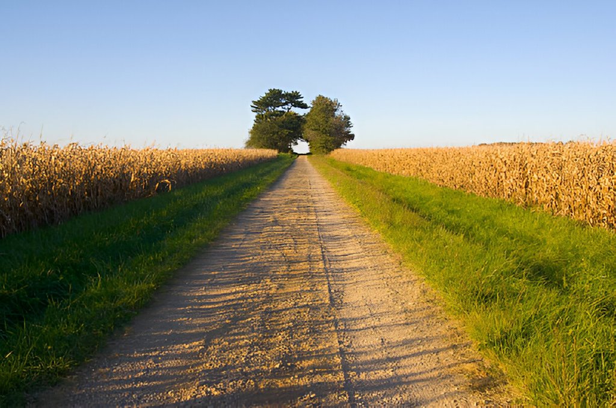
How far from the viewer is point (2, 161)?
764cm

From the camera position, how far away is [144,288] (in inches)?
181

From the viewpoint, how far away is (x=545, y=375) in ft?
8.89

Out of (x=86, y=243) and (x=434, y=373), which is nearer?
(x=434, y=373)

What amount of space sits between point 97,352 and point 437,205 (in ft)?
34.4

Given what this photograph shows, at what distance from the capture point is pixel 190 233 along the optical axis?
7523mm

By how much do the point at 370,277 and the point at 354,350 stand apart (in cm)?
202

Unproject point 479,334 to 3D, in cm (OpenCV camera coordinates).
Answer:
(163, 124, 350)

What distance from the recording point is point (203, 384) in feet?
9.34

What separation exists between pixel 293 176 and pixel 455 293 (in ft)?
69.9

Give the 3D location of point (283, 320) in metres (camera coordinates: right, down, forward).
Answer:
(-0.27, 1.26, 3.96)

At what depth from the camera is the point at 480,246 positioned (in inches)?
245

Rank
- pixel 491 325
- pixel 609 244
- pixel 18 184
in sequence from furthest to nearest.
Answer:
pixel 18 184, pixel 609 244, pixel 491 325

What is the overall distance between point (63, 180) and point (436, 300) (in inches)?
343

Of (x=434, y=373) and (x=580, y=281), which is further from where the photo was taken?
(x=580, y=281)

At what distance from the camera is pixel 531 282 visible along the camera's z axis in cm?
470

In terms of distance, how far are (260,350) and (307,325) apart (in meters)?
0.66

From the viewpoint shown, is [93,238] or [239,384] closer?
[239,384]

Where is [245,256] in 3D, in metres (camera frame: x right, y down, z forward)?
(-1.09, 0.92, 6.38)

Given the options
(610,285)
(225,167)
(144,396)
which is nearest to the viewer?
(144,396)

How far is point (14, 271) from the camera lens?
4730mm

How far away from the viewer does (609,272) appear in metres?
5.14

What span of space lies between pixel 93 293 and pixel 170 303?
933 mm
